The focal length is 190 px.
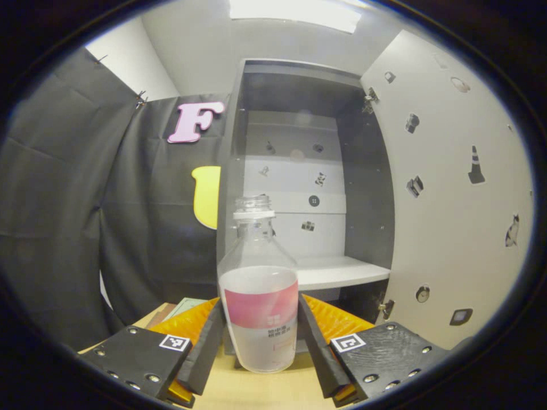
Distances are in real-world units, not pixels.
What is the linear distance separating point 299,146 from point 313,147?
57mm

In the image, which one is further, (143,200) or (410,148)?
(143,200)

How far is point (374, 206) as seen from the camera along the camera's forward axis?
445 millimetres

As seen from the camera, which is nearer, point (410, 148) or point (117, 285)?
point (410, 148)

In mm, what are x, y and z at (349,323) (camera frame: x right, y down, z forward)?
(51, 86, 86)

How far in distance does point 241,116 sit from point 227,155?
0.20 m

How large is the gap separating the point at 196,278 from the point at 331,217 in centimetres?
65.5

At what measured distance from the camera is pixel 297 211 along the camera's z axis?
61.0 cm

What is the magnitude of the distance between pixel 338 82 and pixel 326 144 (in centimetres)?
29.5

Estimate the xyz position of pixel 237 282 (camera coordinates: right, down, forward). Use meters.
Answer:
(-0.022, 0.055, 0.102)

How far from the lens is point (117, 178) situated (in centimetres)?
70.8

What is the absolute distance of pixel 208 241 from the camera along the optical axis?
0.75 meters

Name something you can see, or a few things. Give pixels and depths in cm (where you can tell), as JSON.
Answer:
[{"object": "open grey cabinet", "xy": [296, 171], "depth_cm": 63.7}, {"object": "coaster", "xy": [186, 305], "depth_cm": 50.8}, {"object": "clear uncapped bottle", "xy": [258, 285]}, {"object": "white shelf", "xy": [337, 272], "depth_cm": 38.3}]

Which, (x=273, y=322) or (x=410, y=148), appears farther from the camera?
(x=410, y=148)

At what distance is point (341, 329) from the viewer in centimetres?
8.1

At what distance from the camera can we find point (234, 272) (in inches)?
4.12

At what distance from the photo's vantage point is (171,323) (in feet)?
0.27

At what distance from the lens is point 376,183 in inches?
17.07
